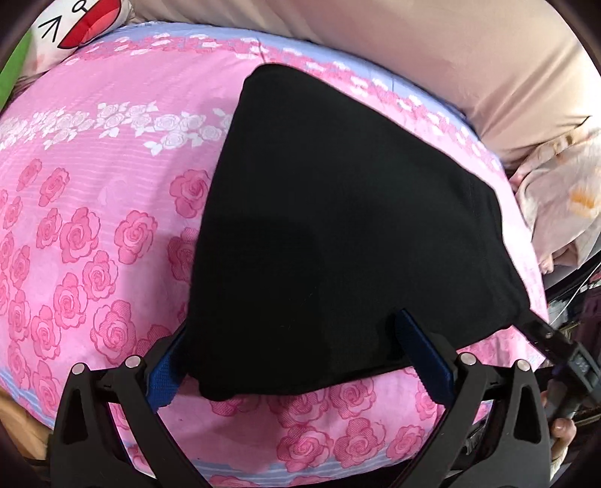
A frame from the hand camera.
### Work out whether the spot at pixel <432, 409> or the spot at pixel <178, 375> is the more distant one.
The spot at pixel <432, 409>.

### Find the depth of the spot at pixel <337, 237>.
0.108 m.

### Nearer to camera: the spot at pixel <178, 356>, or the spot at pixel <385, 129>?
The spot at pixel <178, 356>.

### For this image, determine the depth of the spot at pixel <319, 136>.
0.125 m.

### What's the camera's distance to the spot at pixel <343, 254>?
0.107 m.

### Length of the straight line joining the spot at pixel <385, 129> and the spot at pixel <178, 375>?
0.204 m.

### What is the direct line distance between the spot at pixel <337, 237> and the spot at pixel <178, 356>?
0.088 m.

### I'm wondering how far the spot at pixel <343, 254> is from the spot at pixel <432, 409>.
0.145 m.

